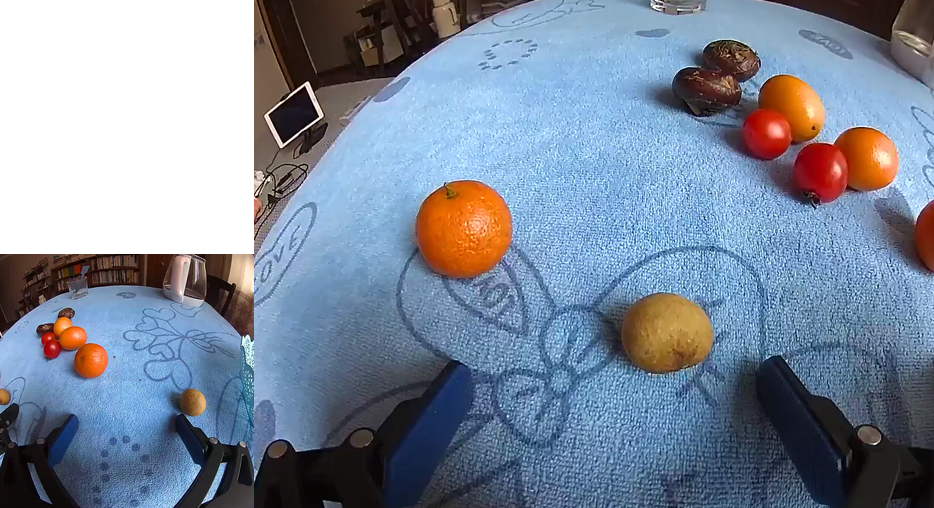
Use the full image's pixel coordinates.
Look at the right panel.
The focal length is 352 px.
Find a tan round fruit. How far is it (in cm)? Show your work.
Location: (668, 326)
Edge pixels: (621, 342), (709, 320)
Apparent size = √((709 - 621)² + (342 - 320)²) = 91 px
Actual size ≈ 2.7 cm
Distance from the camera = focal length × actual size / apparent size = 352 × 2.7 / 91 = 10.4 cm
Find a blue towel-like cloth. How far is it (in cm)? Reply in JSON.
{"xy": [596, 127], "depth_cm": 18.3}
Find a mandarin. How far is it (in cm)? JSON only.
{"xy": [463, 229], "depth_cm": 11.4}
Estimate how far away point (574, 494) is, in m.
0.084
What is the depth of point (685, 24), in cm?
28.9
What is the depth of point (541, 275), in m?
0.131
